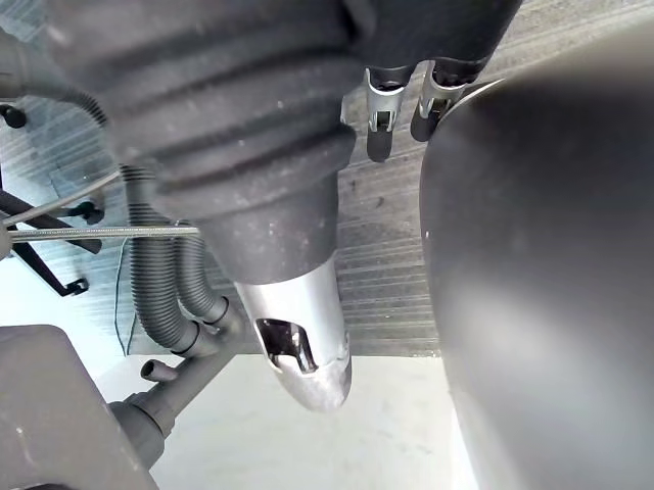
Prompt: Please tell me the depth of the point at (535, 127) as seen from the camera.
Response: 6.1 centimeters

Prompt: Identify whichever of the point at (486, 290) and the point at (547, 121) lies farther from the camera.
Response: the point at (486, 290)

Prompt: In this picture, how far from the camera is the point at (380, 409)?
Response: 71.1 centimeters

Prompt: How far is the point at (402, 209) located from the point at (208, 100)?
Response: 61.0 centimeters

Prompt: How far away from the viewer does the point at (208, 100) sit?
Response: 3.7 centimeters

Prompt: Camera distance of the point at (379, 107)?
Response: 15.6 centimeters

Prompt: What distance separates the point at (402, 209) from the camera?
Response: 61.5 centimeters

